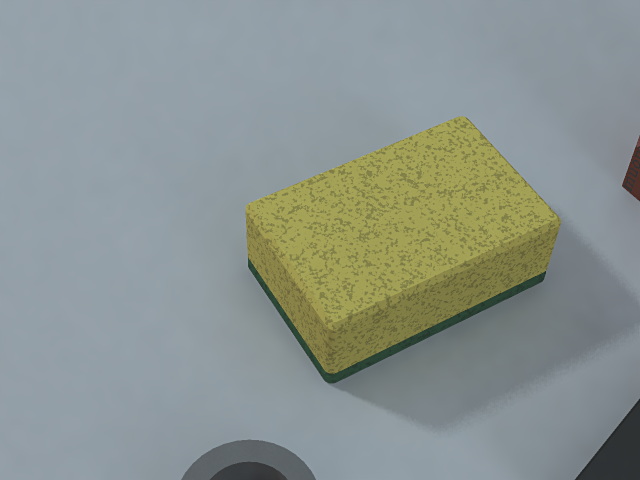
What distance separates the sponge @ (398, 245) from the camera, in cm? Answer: 40 cm
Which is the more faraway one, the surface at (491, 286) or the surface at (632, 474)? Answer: The surface at (491, 286)
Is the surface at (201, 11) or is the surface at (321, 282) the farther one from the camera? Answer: The surface at (201, 11)
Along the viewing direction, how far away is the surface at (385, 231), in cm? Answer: 40 cm
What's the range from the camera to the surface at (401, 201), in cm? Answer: 41 cm
